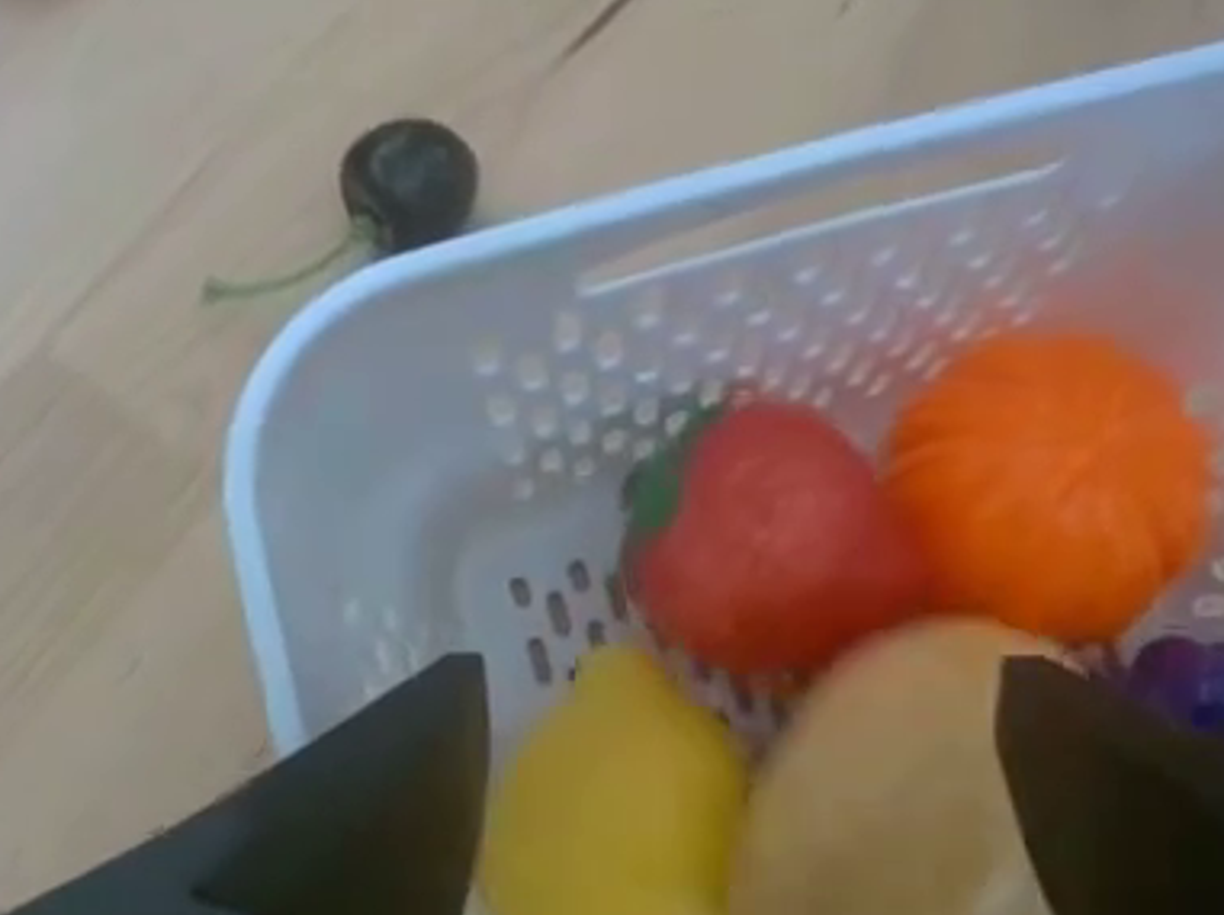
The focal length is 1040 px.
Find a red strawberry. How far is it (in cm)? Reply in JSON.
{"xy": [772, 537], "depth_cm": 15.3}
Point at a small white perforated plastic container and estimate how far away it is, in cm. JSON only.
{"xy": [730, 316], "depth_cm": 13.8}
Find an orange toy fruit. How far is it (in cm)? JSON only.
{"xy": [1052, 479], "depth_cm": 16.0}
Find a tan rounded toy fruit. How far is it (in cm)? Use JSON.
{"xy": [891, 836], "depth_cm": 13.4}
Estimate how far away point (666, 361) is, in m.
0.144
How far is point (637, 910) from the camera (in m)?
0.145
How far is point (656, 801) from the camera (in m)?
0.147
